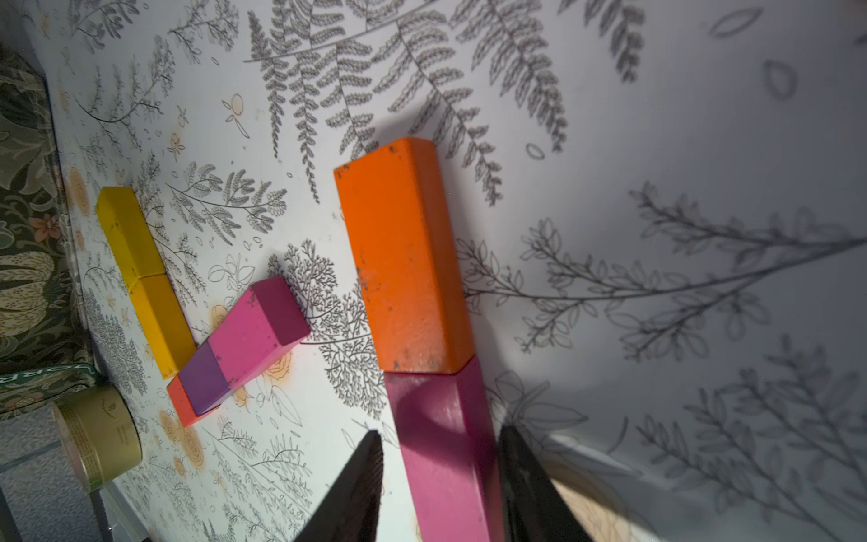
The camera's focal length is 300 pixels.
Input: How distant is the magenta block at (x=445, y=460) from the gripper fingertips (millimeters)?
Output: 7
